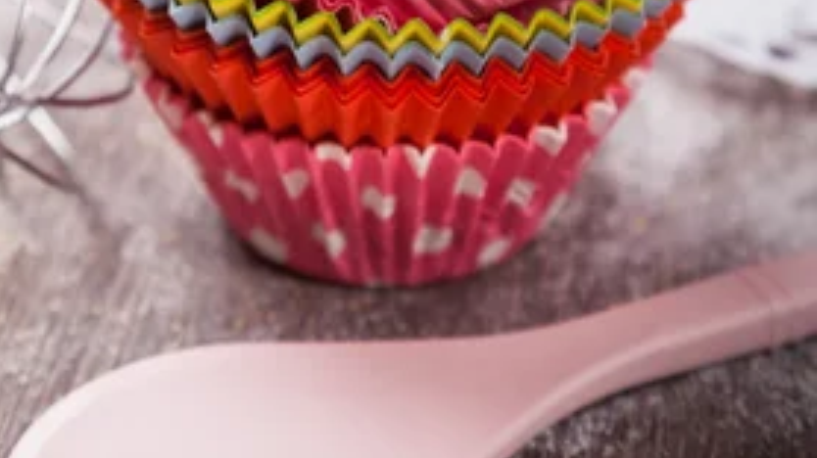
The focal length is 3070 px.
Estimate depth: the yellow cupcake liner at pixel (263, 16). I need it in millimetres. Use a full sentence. From the lens, the yellow cupcake liner at pixel (263, 16) is about 325 millimetres away.
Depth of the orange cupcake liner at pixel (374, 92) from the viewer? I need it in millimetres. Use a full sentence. The orange cupcake liner at pixel (374, 92) lies at roughly 327 millimetres from the camera.
